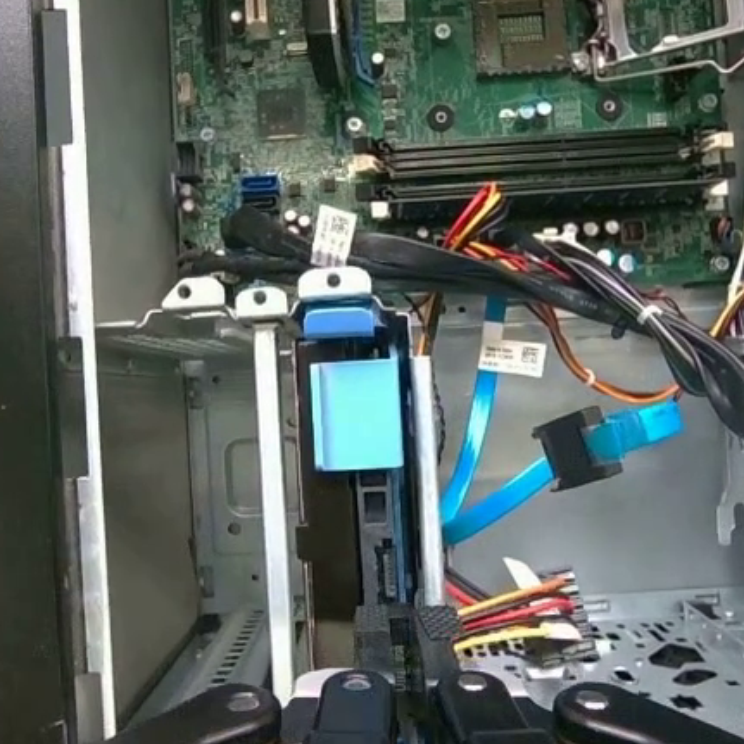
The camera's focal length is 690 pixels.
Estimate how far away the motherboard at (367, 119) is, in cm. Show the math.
Actual size ~ 24.3 cm
Endpoints: (175, 119), (722, 119)
Size in the image = 722 - 175 = 547 px
Distance from the camera = focal length * actual size / size in the image = 690 * 24.3 / 547 = 30.7 cm
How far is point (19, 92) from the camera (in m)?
0.150
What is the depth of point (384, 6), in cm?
30.7
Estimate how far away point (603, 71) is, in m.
0.297
